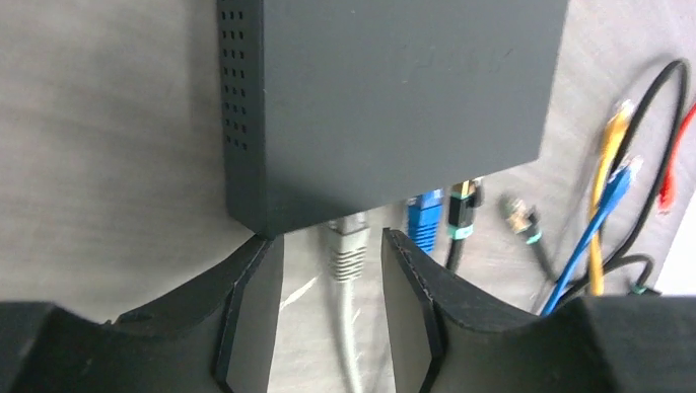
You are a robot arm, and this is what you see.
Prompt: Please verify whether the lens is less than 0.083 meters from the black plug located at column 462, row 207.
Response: No

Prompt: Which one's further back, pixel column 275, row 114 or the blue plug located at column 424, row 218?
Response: blue plug located at column 424, row 218

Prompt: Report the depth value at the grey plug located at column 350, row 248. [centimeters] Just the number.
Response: 17.0

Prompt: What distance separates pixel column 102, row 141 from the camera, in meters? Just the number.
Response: 0.112

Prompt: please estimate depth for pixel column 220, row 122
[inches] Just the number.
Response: 5.2

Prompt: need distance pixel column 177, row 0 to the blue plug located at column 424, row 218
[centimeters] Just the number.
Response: 13.0

